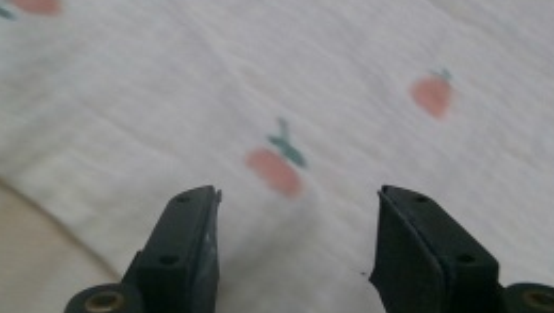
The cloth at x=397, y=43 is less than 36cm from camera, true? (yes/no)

yes

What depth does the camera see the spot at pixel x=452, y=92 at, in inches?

~7.1in

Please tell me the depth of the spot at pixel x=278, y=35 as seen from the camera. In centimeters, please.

~17.5cm

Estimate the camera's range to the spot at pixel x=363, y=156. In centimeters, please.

~15.3cm

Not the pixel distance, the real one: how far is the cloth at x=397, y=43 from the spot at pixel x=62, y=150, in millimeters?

~130mm

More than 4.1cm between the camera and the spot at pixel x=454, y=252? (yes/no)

yes

